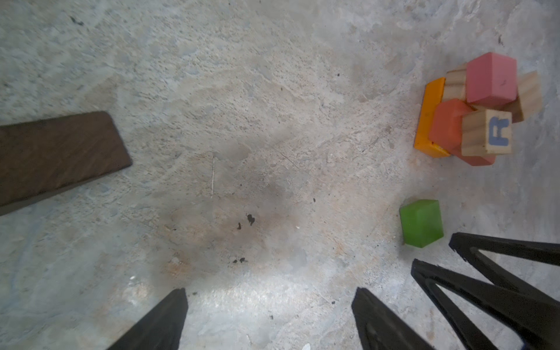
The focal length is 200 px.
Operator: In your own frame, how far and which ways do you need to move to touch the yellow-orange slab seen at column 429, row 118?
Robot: right by 13.9 centimeters, up by 6.1 centimeters, forward by 11.3 centimeters
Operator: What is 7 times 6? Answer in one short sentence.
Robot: 7 times 6 is 42.
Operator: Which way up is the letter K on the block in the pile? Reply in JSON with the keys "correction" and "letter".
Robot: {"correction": "The letter on the block is not a K, it is an R.", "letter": "R"}
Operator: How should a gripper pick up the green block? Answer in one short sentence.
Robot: Close the fingers on two opposite sides of it and lift it straight up.
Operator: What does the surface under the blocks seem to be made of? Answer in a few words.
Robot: Rough grey concrete
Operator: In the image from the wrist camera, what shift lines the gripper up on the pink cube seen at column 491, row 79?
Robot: right by 15.9 centimeters, up by 8.9 centimeters
